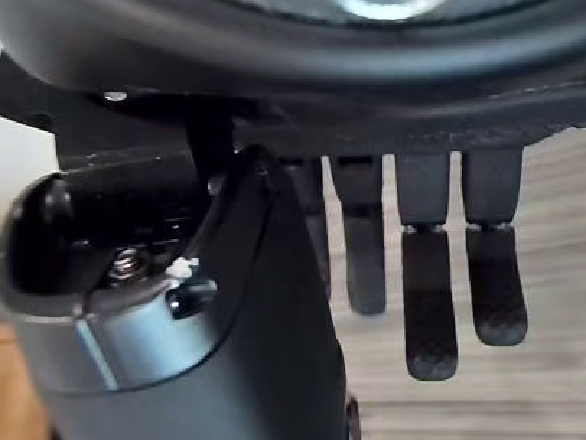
**Question:** From where this photo was taken, how far away is the spot at pixel (x=286, y=326)?
A) 2.6in
B) 5.2in
C) 20.0in
D) 10.2in
**Answer:** A

**Question:** Need depth of the spot at pixel (x=286, y=100) from the camera.
A) 0.6in
B) 2.4in
C) 0.3in
D) 1.2in
**Answer:** B

**Question:** what is distance between the spot at pixel (x=520, y=12) and the spot at pixel (x=140, y=168)
A) 4.0in
B) 7.5in
C) 2.1in
D) 1.1in
**Answer:** C

**Question:** Along the viewing direction, how far away is the spot at pixel (x=289, y=217)?
A) 1.3in
B) 2.8in
**Answer:** B

**Question:** Could you tell me how far apart the spot at pixel (x=313, y=414) and the spot at pixel (x=286, y=326) really are?
A) 1.4in
B) 0.6in
**Answer:** B

**Question:** Compute the depth of the spot at pixel (x=313, y=414) in camera coordinates.
A) 2.8in
B) 1.7in
C) 0.6in
D) 1.0in
**Answer:** A

